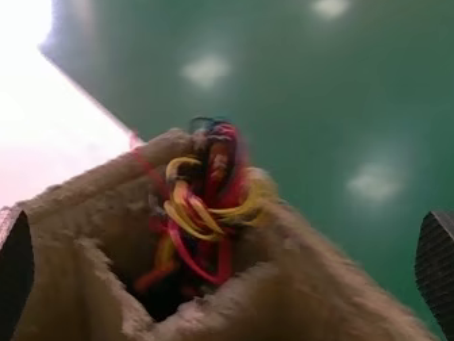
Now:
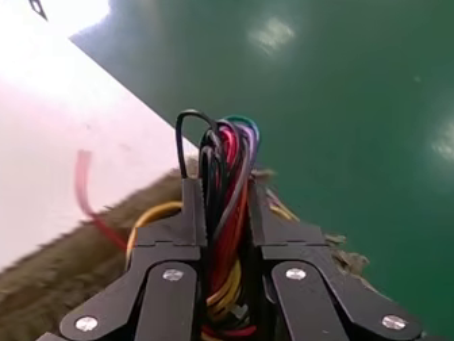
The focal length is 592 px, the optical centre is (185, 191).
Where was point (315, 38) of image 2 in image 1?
[246, 73]
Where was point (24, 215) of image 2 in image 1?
[8, 195]
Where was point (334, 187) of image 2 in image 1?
hidden
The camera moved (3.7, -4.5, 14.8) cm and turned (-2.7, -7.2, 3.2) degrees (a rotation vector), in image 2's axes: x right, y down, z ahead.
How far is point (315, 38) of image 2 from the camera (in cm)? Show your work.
In image 1: (246, 73)
Lens distortion: small
Without the rotation = (246, 73) rotated by (2.7, 7.2, -3.2) degrees = (316, 35)
Disparity in y = 35 - 38 = -3 px, too small to triangulate
Depth ≈ 182.0 cm
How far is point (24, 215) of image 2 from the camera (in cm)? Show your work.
In image 1: (8, 195)
Lens distortion: small
Without the rotation = (8, 195) rotated by (2.7, 7.2, -3.2) degrees = (86, 175)
Disparity in x = 86 - 24 = 62 px
Pixels from centre = 86 - 185 = -99 px
Depth = (focal length × move right - pixels from centre × move ahead) / disparity = (592 × 3.7 - (-99) × 14.8) / 62 = (2190.4 - (-1465.2)) / 62 = 3655.6 / 62 = 59.0 cm
